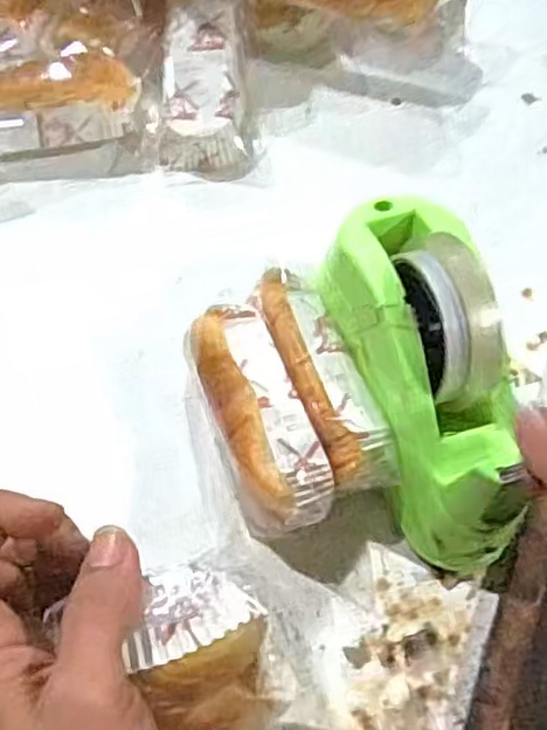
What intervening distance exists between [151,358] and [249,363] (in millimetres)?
97

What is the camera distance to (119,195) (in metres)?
0.555

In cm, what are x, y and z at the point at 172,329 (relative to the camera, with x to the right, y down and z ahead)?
(-6.9, -2.3, 51.5)

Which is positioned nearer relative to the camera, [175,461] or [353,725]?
[353,725]

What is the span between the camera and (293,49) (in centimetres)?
61.9

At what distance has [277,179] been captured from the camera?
58.4cm

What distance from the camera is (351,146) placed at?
0.608 meters

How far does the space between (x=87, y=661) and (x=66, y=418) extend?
11.03 inches

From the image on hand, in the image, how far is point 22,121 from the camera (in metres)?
0.529

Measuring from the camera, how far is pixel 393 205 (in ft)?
1.508

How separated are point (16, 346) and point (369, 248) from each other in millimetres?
235

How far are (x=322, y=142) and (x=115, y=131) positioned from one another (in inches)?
6.25

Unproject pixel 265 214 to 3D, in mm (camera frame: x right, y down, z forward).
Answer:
(-7, -108, 569)

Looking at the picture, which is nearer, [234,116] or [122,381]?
[122,381]

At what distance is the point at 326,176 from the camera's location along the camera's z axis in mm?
591

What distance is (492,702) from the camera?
41.5cm

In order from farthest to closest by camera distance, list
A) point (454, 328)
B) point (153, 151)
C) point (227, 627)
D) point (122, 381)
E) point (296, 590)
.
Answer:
1. point (153, 151)
2. point (122, 381)
3. point (296, 590)
4. point (454, 328)
5. point (227, 627)

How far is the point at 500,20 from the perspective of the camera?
0.678m

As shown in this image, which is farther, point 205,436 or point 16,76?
point 16,76

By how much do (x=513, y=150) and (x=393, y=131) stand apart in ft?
0.304

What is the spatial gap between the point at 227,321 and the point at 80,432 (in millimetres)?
121

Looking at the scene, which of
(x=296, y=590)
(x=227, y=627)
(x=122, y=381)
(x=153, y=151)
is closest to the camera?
(x=227, y=627)

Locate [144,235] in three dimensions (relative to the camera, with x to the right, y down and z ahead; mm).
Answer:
(-92, -91, 547)
